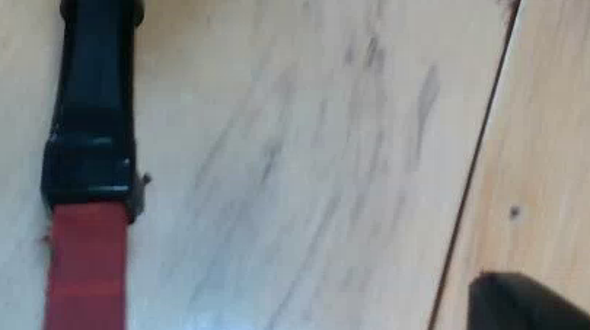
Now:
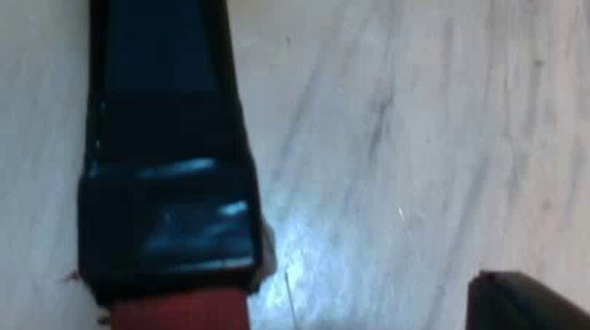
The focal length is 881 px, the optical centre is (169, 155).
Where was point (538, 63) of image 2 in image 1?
[382, 134]
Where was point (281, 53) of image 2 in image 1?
[210, 108]
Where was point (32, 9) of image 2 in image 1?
[44, 61]
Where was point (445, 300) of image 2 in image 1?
[300, 281]
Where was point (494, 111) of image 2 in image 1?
[348, 162]
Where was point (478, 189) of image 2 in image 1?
[331, 211]
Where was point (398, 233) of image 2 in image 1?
[274, 233]
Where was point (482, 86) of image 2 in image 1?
[342, 145]
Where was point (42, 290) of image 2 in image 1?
[24, 243]
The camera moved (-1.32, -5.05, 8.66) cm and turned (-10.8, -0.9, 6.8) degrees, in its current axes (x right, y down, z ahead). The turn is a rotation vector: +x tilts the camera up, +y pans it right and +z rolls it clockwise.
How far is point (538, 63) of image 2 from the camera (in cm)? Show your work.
In image 1: (382, 134)
Lens distortion: small
Without the rotation = (382, 134) rotated by (10.8, 0.9, -6.8) degrees = (388, -62)
Disparity in x = 388 − 538 = -150 px
Pixels from centre = 388 − 169 = 219 px
Depth = (focal length × move right − pixels from centre × move ahead) ÷ disparity = (881 × (-1.32) − 219 × 8.66) ÷ (-150) = (-1162.92 − 1896.54) ÷ (-150) = -3059.46 ÷ (-150) = 20.4 cm
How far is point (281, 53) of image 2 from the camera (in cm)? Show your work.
In image 1: (210, 108)
Lens distortion: small
Without the rotation = (210, 108) rotated by (10.8, 0.9, -6.8) degrees = (209, -68)
Disparity in y = -68 − 53 = -121 px
Pixels from centre = -68 − 155 = -223 px
Depth = (focal length × move down − pixels from centre × move ahead) ÷ disparity = (881 × (-5.05) − (-223) × 8.66) ÷ (-121) = (-4449.05 − (-1931.18)) ÷ (-121) = -2517.87 ÷ (-121) = 20.8 cm
